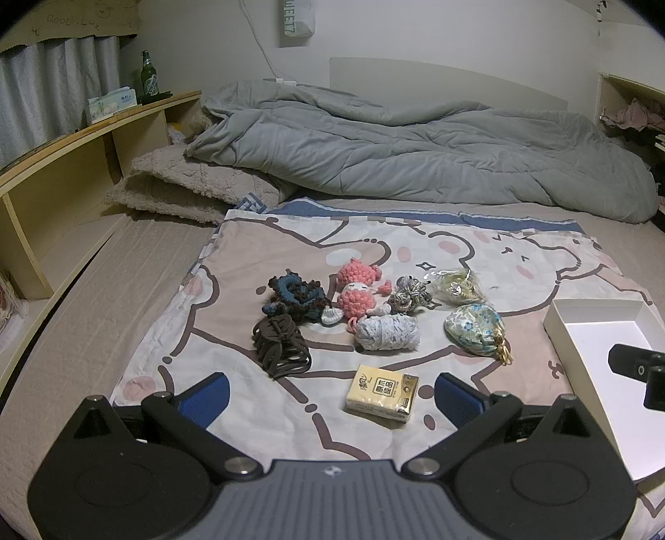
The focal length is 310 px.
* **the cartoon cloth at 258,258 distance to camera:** 56.5 cm.
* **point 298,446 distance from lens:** 30.7 cm.
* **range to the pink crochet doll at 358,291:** 43.6 cm.
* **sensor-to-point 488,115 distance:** 91.8 cm.
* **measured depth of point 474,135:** 88.6 cm.
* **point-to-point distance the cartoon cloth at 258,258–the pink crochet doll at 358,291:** 22.8 cm.
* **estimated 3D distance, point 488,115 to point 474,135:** 17.0 cm.
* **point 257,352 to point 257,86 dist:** 91.8 cm.
